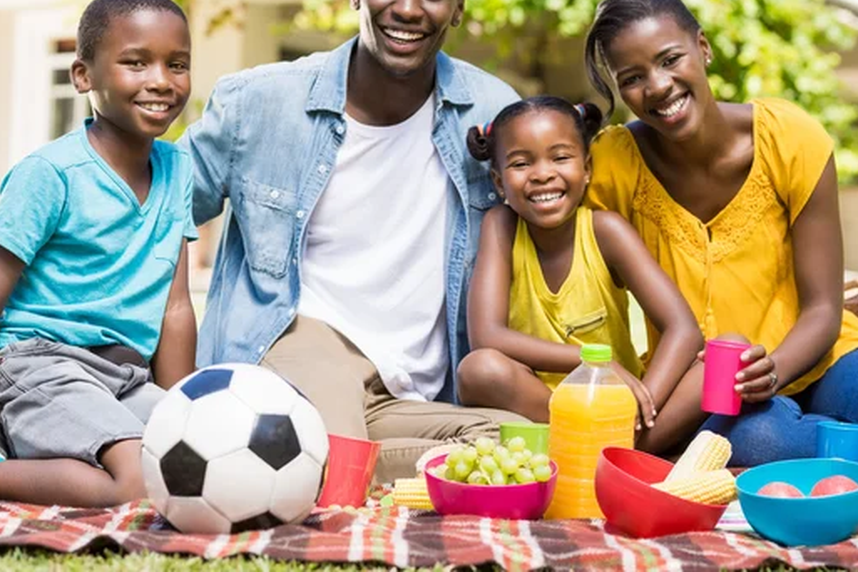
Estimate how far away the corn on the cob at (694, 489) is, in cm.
273.6
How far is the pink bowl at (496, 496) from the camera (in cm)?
281.1
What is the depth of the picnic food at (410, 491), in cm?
301.0
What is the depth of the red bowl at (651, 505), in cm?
269.5
